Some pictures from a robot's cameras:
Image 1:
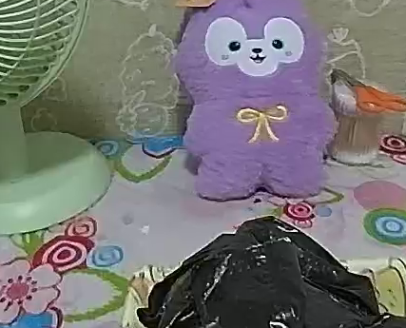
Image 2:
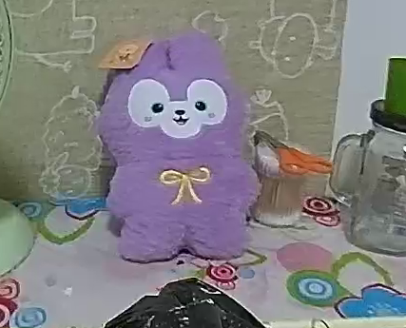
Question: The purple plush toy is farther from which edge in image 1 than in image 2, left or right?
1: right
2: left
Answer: 2

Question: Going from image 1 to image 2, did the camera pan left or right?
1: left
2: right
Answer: 2

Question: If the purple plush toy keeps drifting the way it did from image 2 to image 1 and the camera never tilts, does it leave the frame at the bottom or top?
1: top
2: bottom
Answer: 1

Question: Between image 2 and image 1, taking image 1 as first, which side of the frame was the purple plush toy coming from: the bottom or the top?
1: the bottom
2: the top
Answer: 2

